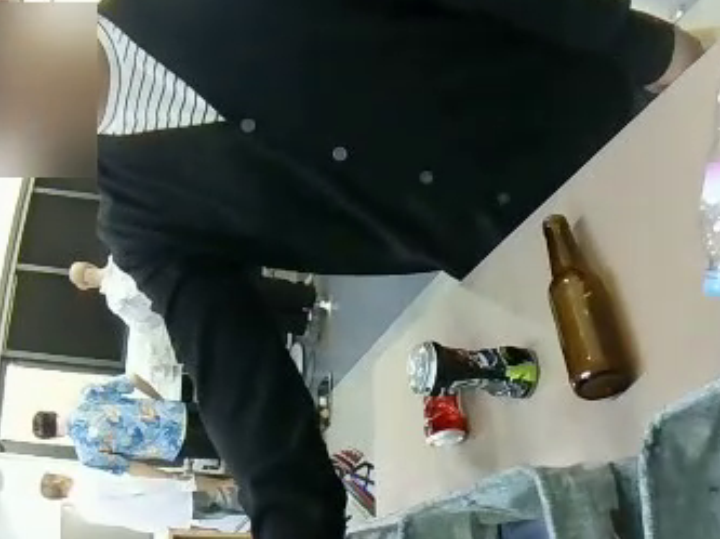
Input: Camera-wise, the red can at (x=444, y=418) or the dark can at (x=481, y=371), which is closer?
Output: dark can
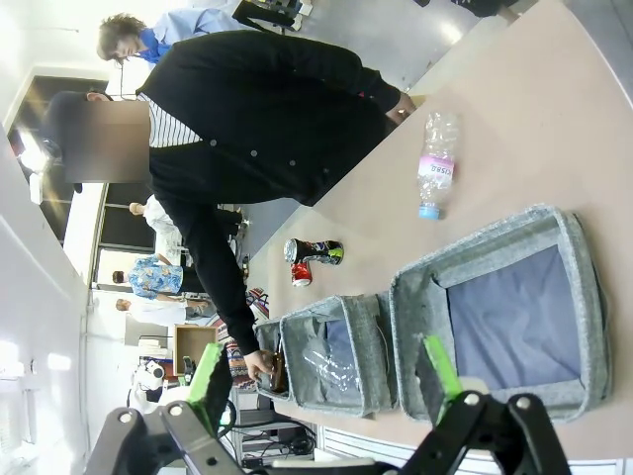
Input: Camera-wise, the red can at (x=302, y=274) or the dark can at (x=315, y=252), which is closer?
Output: dark can
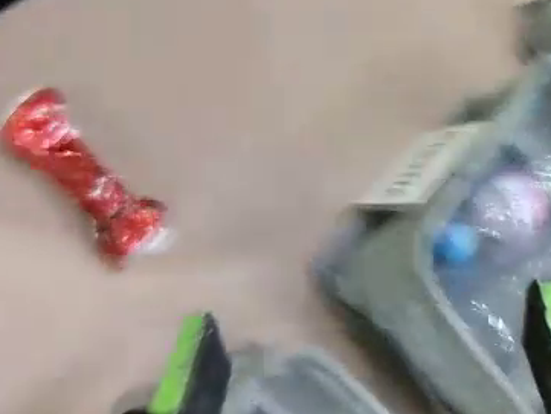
Input: Camera-wise, the spot at (x=408, y=210) or the red can at (x=81, y=173), which is closer?
Output: red can at (x=81, y=173)
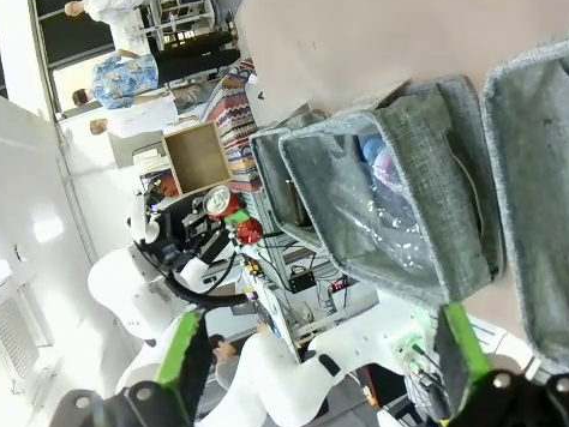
Input: Camera-wise, the basket at (x=543, y=198) or the spot at (x=345, y=420), which is closer?
Output: basket at (x=543, y=198)
